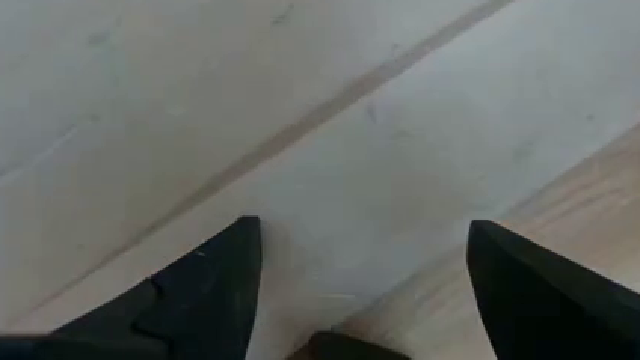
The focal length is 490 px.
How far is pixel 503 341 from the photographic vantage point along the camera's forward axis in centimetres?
9.1

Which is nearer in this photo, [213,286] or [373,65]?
[213,286]

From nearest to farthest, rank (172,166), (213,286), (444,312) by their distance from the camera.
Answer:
(213,286), (172,166), (444,312)

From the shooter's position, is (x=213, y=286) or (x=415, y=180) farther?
(x=415, y=180)

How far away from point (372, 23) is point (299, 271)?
55mm

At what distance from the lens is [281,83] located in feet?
0.32

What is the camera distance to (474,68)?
0.10m

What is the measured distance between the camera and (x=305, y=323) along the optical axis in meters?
0.11

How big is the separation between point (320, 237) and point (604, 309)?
5.6 cm

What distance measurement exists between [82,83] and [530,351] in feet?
0.30

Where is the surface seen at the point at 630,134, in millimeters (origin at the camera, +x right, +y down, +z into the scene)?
(74, -11, 115)

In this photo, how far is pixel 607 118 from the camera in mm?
113

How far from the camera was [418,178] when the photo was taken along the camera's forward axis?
10.8 cm

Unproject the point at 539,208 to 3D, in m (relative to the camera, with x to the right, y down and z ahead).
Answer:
(0.052, 0.007, 0.116)

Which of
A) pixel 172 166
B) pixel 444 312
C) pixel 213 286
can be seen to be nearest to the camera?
pixel 213 286

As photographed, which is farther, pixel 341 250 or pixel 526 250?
pixel 341 250

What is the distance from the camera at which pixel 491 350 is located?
0.12 m

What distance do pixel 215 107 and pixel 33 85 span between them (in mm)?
33

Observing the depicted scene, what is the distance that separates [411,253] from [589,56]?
6.0 cm

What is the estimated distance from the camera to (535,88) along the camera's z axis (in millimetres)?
107

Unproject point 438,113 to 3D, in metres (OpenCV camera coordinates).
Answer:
(0.026, -0.014, 0.105)

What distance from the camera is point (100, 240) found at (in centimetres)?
9.9

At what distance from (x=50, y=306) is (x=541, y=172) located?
0.11 m
